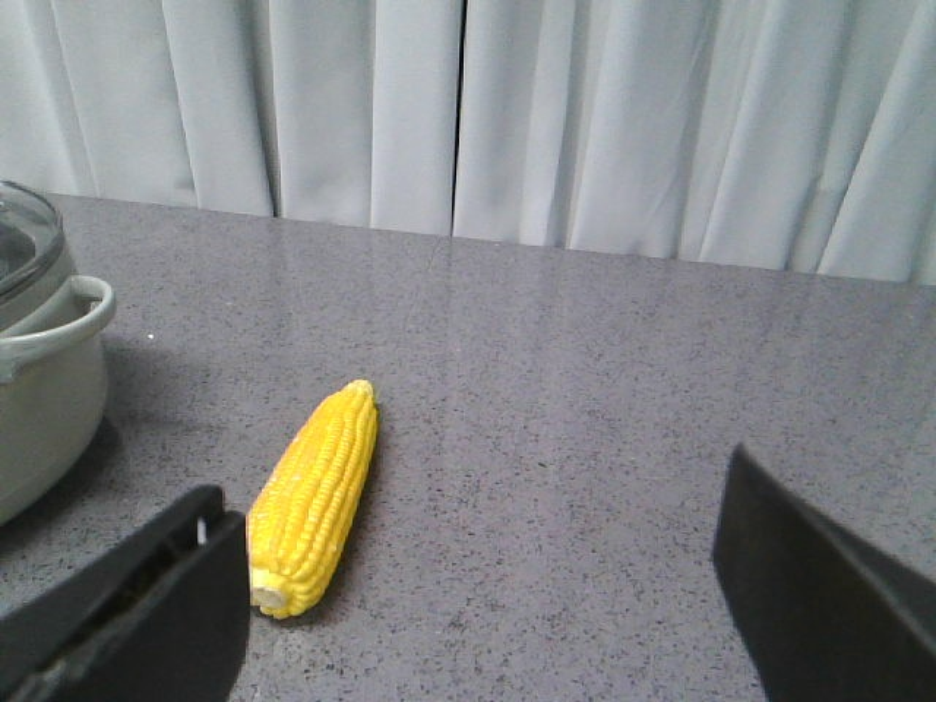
Operator: Which vertical rule-of-thirds line is the lid at [31, 223] farther from: left or right?
Robot: right
Operator: Reading the picture like a line of English text, which of the lid at [31, 223] or the corn at [300, 515] would you reach last?
Robot: the corn
Operator: Which way should the corn at [300, 515] slide to reach the nearer side edge of the photo, left or right?
Robot: left
